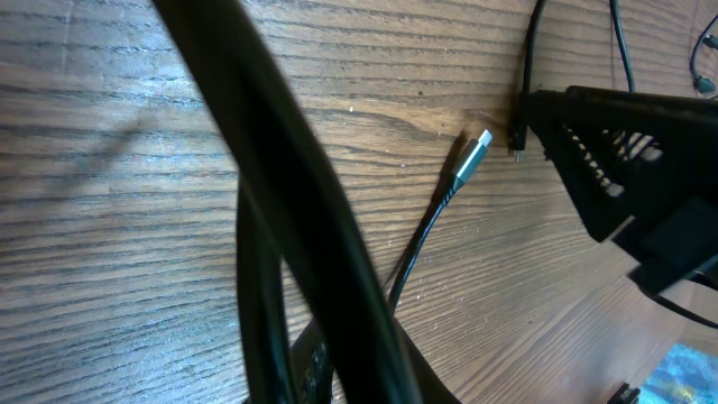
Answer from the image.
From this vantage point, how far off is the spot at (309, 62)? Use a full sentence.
Judging by eye, the spot at (309, 62) is 5.1 inches from the camera.

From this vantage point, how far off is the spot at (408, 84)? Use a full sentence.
Judging by eye, the spot at (408, 84) is 6.3 inches from the camera.

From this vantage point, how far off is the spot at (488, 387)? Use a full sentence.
Judging by eye, the spot at (488, 387) is 10.4 inches from the camera.

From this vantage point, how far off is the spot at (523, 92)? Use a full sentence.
Judging by eye, the spot at (523, 92) is 8.5 inches from the camera.

